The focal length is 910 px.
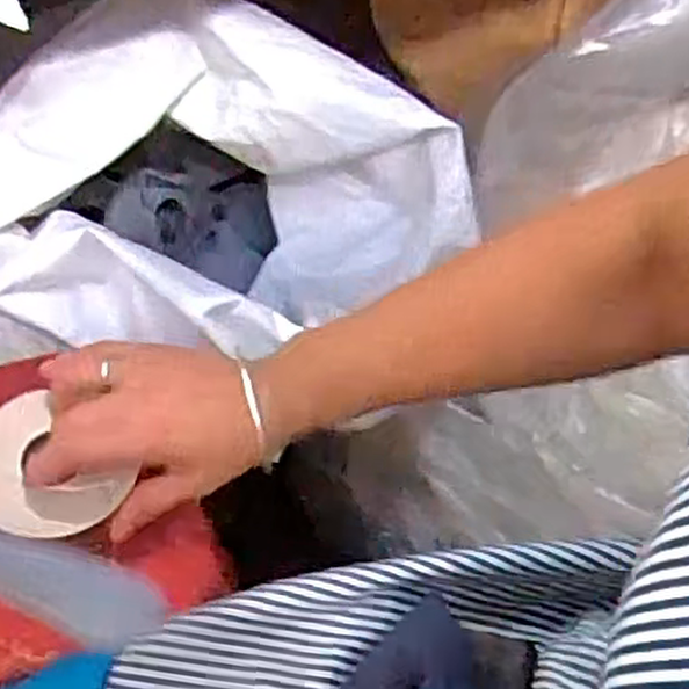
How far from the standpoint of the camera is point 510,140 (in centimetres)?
74.5

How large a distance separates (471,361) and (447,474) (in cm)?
27.4

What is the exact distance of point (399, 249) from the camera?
2.366 feet

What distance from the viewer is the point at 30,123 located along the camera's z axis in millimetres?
576

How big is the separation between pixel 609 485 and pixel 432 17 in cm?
89.9

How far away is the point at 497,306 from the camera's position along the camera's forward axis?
17.82 inches

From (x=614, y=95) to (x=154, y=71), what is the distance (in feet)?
1.120

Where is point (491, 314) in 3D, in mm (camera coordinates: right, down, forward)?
(70, -14, 454)

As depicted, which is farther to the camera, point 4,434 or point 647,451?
point 647,451

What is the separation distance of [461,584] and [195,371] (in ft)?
0.598

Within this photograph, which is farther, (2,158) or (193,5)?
(193,5)

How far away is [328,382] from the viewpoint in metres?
0.471

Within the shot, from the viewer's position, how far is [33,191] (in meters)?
0.564

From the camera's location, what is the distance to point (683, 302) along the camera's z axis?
1.417 ft

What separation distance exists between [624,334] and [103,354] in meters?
0.269

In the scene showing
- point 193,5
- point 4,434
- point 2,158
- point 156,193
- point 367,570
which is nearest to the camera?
point 367,570

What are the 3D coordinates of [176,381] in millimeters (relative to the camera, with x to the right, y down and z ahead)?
(-93, 20, 496)

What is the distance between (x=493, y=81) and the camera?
1353 millimetres

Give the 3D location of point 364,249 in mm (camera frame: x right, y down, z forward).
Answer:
(14, -73, 722)

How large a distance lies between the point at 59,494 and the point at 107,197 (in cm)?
37.3

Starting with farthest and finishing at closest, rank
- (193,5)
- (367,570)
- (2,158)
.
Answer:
1. (193,5)
2. (2,158)
3. (367,570)

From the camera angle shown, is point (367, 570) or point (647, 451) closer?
point (367, 570)

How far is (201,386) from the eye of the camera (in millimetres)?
497
